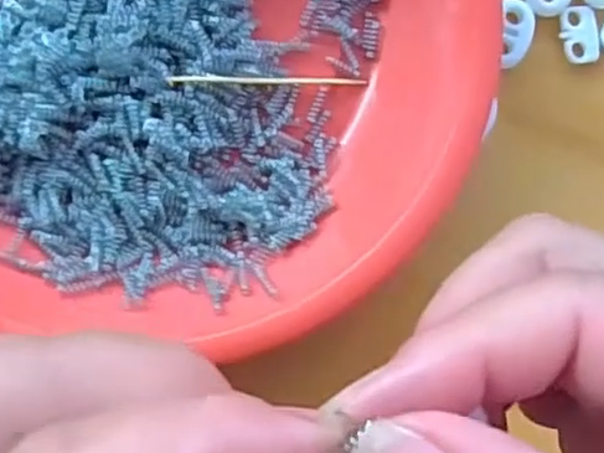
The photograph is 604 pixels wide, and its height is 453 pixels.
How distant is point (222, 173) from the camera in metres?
0.241

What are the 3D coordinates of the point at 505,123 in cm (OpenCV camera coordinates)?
(6.4, -3.2, 24.5)

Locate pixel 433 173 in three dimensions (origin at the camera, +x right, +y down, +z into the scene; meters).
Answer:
(0.037, -0.015, 0.222)

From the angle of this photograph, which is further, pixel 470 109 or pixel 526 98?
pixel 526 98

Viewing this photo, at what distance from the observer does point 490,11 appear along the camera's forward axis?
22.1cm

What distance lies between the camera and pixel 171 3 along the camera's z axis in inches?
9.25

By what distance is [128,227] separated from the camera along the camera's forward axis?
0.788 feet

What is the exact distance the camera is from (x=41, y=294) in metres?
0.229

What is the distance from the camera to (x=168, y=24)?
235 mm

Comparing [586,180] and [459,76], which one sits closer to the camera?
[459,76]

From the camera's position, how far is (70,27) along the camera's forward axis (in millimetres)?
235

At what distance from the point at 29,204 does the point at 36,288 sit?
0.084 ft

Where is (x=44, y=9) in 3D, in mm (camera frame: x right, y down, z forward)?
(-74, -63, 235)

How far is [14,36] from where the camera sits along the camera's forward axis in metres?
0.234

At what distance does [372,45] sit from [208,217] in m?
0.073

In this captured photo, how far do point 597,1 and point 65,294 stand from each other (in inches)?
7.18

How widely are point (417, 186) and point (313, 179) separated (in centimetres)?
3.5

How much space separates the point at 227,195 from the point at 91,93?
4.9cm

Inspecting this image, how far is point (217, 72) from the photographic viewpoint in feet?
0.773

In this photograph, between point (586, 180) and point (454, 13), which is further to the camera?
point (586, 180)

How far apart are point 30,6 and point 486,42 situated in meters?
0.132
